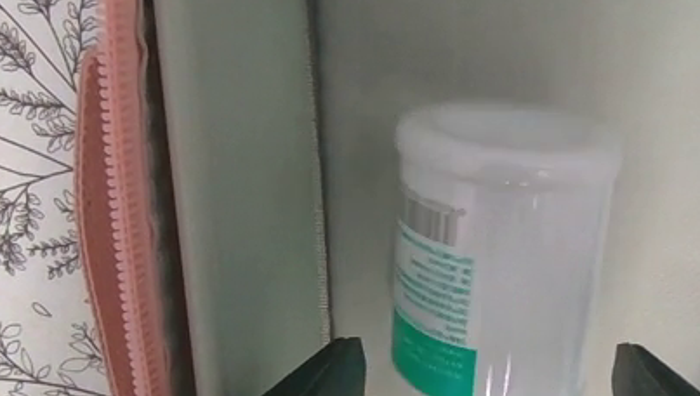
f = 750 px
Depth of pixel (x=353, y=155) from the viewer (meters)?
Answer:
roughly 0.191 m
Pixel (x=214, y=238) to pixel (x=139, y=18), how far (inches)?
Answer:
roughly 1.4 in
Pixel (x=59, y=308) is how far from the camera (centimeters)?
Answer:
roughly 22.1 cm
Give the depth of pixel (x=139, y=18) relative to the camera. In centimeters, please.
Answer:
roughly 11.5 cm
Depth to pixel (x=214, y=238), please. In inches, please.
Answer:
roughly 5.0 in
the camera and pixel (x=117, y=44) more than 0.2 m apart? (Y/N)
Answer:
N
